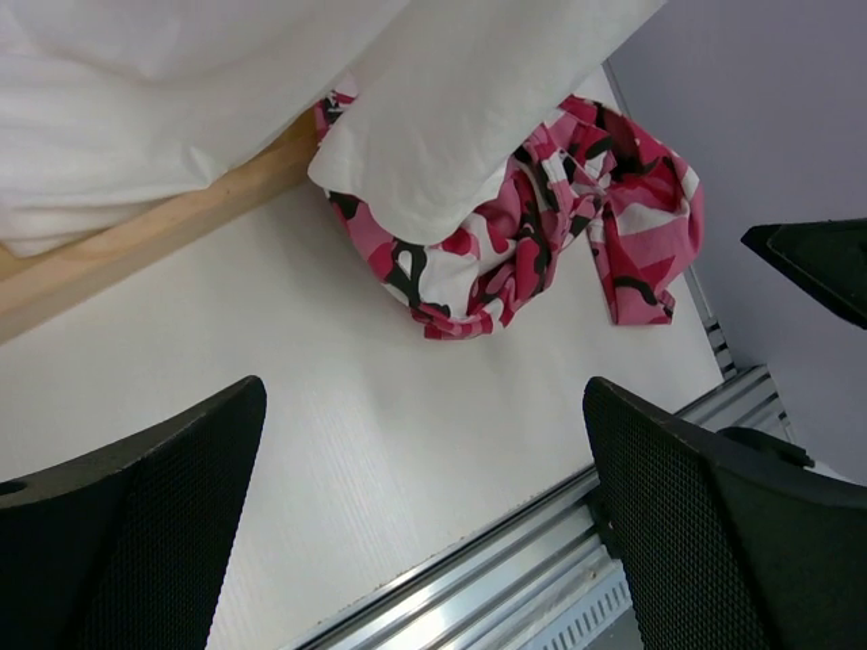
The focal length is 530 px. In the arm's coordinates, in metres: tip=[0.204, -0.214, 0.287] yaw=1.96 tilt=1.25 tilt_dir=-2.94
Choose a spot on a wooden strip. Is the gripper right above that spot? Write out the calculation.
Wooden strip: pixel (44, 285)
Spot straight below the gripper: (235, 460)
Offset right in the image ≈ -0.125 m
Offset up in the image ≈ 0.088 m
Image right, in the arm's axes = (cos(yaw), sin(yaw)) = (cos(1.96), sin(1.96)) = (-0.379, 0.925)
Image up, in the arm's axes = (-sin(yaw), cos(yaw)) = (-0.925, -0.379)
Move = offset right * image right + offset up * image up = -0.125 * (-0.379, 0.925) + 0.088 * (-0.925, -0.379) = (-0.034, -0.149) m
Target = tip + move = (0.204, -0.214) + (-0.034, -0.149) = (0.170, -0.363) m
Distance to move = sqrt((-0.034)^2 + (-0.149)^2) = 0.153 m
Lined up (within 0.02 m)? 0.153 >= 0.02, so no
